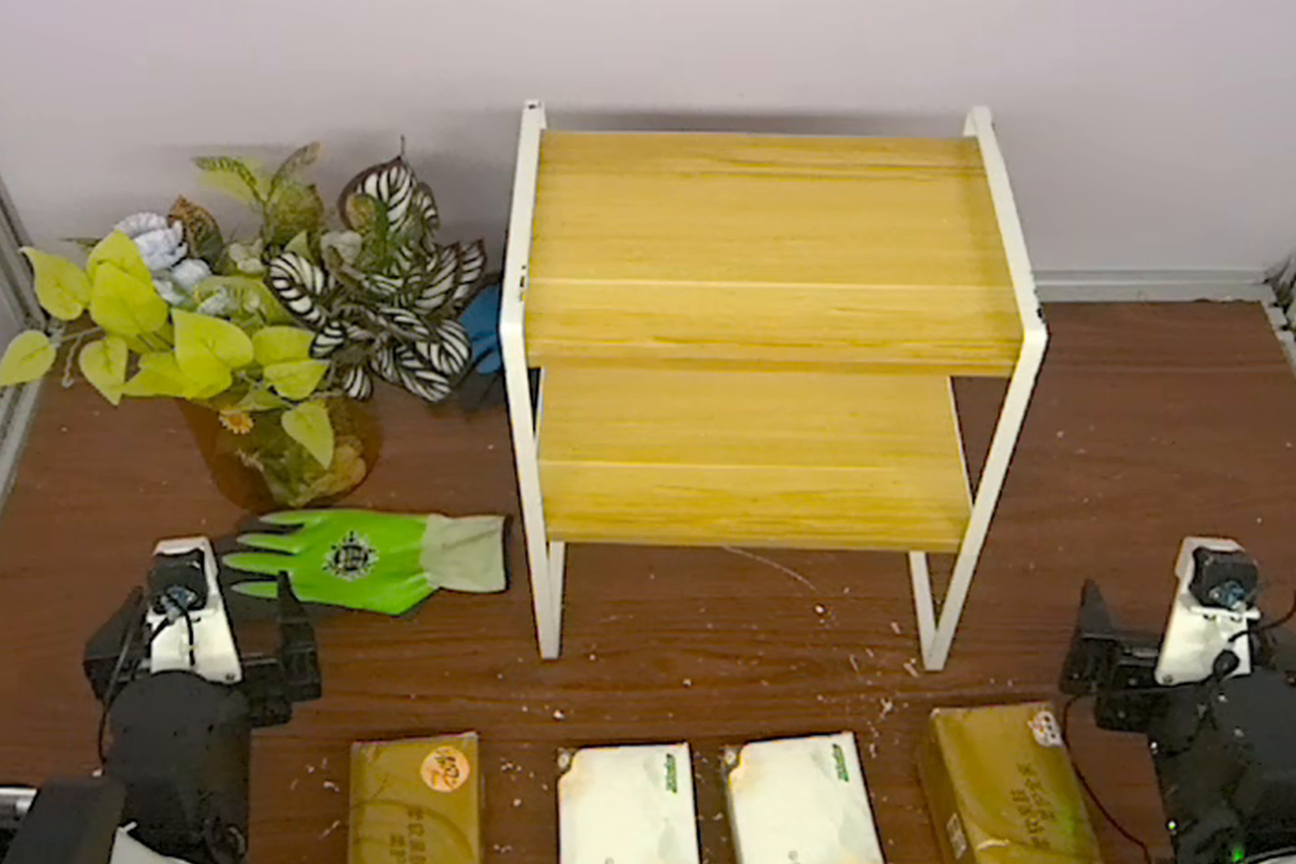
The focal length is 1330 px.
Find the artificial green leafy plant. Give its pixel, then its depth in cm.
(271, 287), 84.5 cm
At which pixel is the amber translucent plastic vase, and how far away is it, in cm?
(263, 451), 102.9 cm
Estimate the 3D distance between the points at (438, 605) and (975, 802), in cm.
41.1
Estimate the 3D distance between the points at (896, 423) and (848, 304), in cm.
18.7
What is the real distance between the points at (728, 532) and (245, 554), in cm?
40.3
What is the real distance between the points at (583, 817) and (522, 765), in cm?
8.8
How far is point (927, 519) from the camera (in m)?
0.877
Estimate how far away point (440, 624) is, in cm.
101.7
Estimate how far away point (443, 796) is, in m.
0.851
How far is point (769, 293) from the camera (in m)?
0.769
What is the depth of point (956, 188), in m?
0.857
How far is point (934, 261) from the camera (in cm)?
81.4
